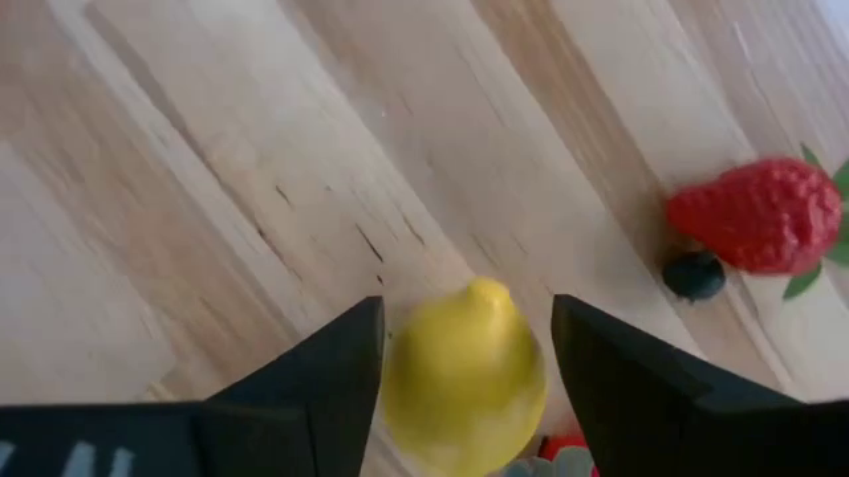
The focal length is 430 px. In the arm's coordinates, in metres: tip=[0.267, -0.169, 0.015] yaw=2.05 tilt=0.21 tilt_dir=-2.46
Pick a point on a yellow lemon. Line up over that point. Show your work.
Yellow lemon: pixel (463, 378)
Spot straight below the gripper: (474, 314)
Gap right in the picture ≈ -0.003 m
Gap up in the picture ≈ -0.012 m
Picture right, in the arm's axes = (cos(yaw), sin(yaw)) = (cos(2.05), sin(2.05)) = (-0.461, 0.887)
Picture up, in the arm's axes = (-sin(yaw), cos(yaw)) = (-0.887, -0.461)
Move = gap right × picture right + gap up × picture up = -0.003 × (-0.461, 0.887) + (-0.012) × (-0.887, -0.461) = (0.012, 0.003) m
Target = tip + move = (0.267, -0.169) + (0.012, 0.003) = (0.279, -0.166) m
Length of the move = √(0.012² + 0.003²) = 0.012 m
Already lined up (within 0.02 m)? 0.012 < 0.02, so yes
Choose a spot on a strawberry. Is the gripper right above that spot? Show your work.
Strawberry: pixel (756, 211)
Spot straight below the gripper: (474, 314)
Gap right in the picture ≈ 0.069 m
Gap up in the picture ≈ 0.026 m
Picture right, in the arm's axes = (cos(yaw), sin(yaw)) = (cos(2.05), sin(2.05)) = (-0.461, 0.887)
Picture up, in the arm's axes = (-sin(yaw), cos(yaw)) = (-0.887, -0.461)
Move = gap right × picture right + gap up × picture up = 0.069 × (-0.461, 0.887) + 0.026 × (-0.887, -0.461) = (-0.055, 0.049) m
Target = tip + move = (0.267, -0.169) + (-0.055, 0.049) = (0.212, -0.120) m
Length of the move = √((-0.055)² + 0.049²) = 0.074 m
Lined up (within 0.02 m)? 0.074 ≥ 0.02, so no
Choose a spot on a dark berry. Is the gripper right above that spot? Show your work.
Dark berry: pixel (694, 276)
Spot straight below the gripper: (474, 314)
Gap right in the picture ≈ 0.064 m
Gap up in the picture ≈ 0.006 m
Picture right, in the arm's axes = (cos(yaw), sin(yaw)) = (cos(2.05), sin(2.05)) = (-0.461, 0.887)
Picture up, in the arm's axes = (-sin(yaw), cos(yaw)) = (-0.887, -0.461)
Move = gap right × picture right + gap up × picture up = 0.064 × (-0.461, 0.887) + 0.006 × (-0.887, -0.461) = (-0.035, 0.054) m
Target = tip + move = (0.267, -0.169) + (-0.035, 0.054) = (0.232, -0.115) m
Length of the move = √((-0.035)² + 0.054²) = 0.064 m
Lined up (within 0.02 m)? 0.064 ≥ 0.02, so no
